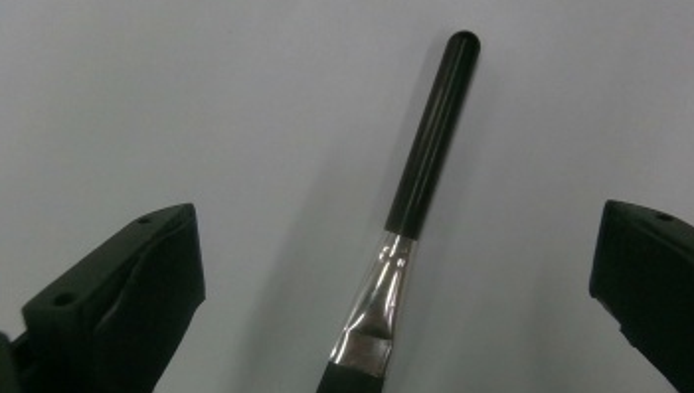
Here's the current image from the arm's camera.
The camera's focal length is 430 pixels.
Operator: From where this photo was taken, how far away is the flat brush at (406, 241)? No need to be exact. Tell me briefly.
Robot: Approximately 6 inches.
Operator: What's the depth to point (66, 121)? No need to be exact. Tell me briefly.
Robot: I'd say 6 inches.
Operator: What's the range from the camera to point (629, 78)? No need to be exact. Tell me briefly.
Robot: Approximately 6 inches.
Operator: Depth to point (374, 155), please. No need to be exact. Tell me briefly.
Robot: About 6 inches from the camera.
Operator: depth of point (592, 392)
No need to be exact. Tell me briefly.
Robot: Maybe 6 inches.
Operator: Tell me how far into the scene point (378, 287) sits, measured from the camera. No need to be exact. Tell me briefly.
Robot: It's about 6 inches away.
Operator: Camera-to-point (432, 115) range? No need to be exact. Tell me briefly.
Robot: I'd say 6 inches.
Operator: Tell me the distance between the camera and point (596, 234). No need to be exact. Tell me briefly.
Robot: Estimated at 6 inches.
